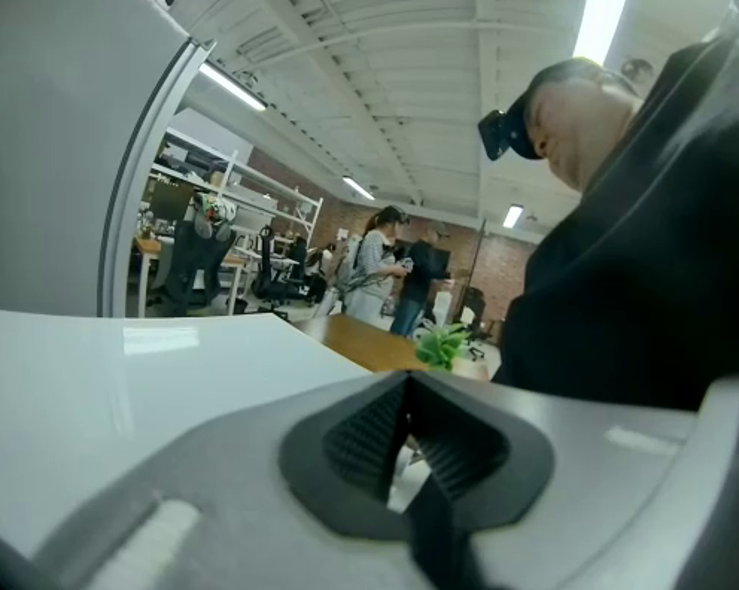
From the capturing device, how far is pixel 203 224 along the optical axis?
133.4cm

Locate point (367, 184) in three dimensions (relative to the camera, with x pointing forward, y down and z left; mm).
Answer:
(4098, -2176, 75)

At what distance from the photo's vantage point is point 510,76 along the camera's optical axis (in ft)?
3.593

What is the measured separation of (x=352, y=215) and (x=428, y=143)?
2.160 m

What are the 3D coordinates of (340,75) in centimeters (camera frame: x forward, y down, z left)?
(165.6, -219.8, 36.1)

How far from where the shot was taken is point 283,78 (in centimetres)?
186.2

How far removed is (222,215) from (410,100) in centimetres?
219.2

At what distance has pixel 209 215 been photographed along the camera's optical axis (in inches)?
52.64

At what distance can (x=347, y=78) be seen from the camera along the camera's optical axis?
1758mm

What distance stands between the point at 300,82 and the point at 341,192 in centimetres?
241.7

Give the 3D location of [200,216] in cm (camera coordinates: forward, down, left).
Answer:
(132.7, -49.7, 118.2)

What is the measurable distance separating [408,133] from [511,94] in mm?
1496

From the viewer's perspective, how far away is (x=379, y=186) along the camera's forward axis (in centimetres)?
407.7

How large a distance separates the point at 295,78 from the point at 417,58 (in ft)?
4.832

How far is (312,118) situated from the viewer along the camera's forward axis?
2644 millimetres

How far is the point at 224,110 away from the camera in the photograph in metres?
2.265

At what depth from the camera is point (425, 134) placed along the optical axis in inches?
95.76
